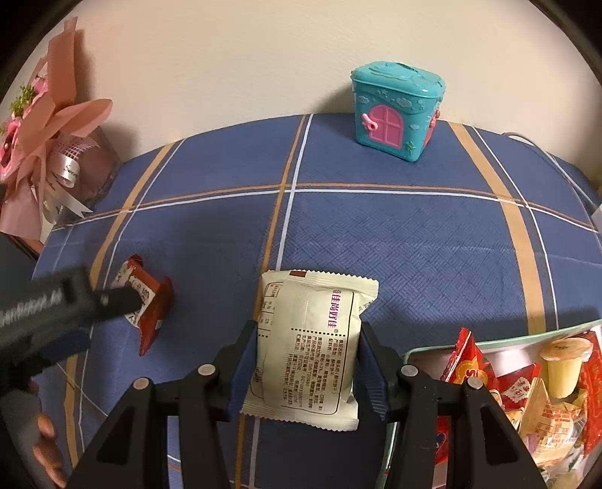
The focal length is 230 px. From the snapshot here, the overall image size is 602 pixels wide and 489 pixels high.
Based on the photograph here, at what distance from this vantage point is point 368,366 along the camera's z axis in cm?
9.0

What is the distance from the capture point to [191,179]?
0.229 meters

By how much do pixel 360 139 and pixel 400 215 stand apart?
10.6 centimetres

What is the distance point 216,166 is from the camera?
0.232 metres

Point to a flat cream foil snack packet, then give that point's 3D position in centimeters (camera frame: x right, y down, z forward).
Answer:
[307, 350], at (0.1, 4.1, 10.5)

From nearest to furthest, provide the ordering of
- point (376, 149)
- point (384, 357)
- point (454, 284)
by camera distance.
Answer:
point (384, 357), point (454, 284), point (376, 149)

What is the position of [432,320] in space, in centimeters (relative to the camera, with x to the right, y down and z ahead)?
(8.0, 3.5, 12.6)

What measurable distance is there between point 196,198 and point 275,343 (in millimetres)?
174

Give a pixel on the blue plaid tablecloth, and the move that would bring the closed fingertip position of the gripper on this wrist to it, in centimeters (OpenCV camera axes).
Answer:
(395,241), offset (6.3, -5.3, 2.6)

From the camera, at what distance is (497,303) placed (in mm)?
121

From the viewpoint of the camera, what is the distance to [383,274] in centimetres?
14.5

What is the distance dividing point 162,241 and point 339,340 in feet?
0.603

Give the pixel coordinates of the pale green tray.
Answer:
(421, 348)

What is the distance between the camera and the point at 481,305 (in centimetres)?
12.3

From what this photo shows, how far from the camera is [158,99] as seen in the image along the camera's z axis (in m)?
0.234

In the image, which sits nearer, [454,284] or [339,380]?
[339,380]

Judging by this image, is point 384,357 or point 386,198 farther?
point 386,198

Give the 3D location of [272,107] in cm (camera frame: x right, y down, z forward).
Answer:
(-4.5, -21.6, 26.2)

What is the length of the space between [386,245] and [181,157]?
28.8 cm

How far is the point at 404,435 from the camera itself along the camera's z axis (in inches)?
1.82
